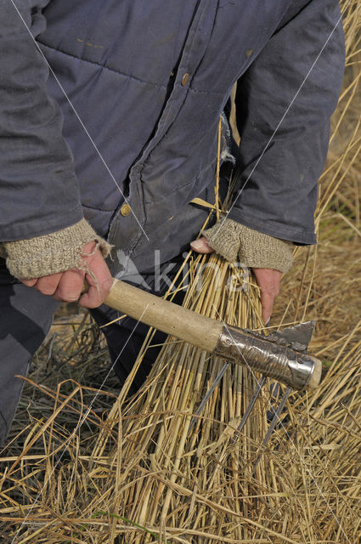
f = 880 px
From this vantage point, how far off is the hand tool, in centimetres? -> Looks like 108.4 centimeters.
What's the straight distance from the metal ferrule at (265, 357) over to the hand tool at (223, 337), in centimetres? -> Around 5.8 centimeters.
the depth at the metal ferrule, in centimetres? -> Approximately 108.9 centimeters.
